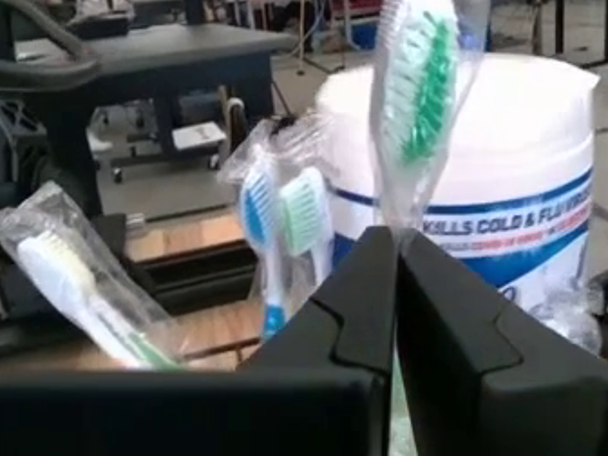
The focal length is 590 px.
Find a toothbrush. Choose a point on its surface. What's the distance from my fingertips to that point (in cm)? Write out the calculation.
Where the fingertips would meet: at (392, 250), depth ≈ 10.9 cm
Toothbrush: at (306, 218), depth ≈ 20.2 cm
Ahead = object depth - fingertip depth = 20.2 - 10.9 = 9.3 cm
Right of the fingertips ≈ -2.0 cm
Down from the fingertips ≈ 0.5 cm
Straight-line distance = √(ahead² + right² + down²) = √(9.3² + (-2.0)² + 0.5²) = 9.5 cm
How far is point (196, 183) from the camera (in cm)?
309.7
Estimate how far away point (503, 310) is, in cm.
7.2
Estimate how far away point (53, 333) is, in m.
0.429
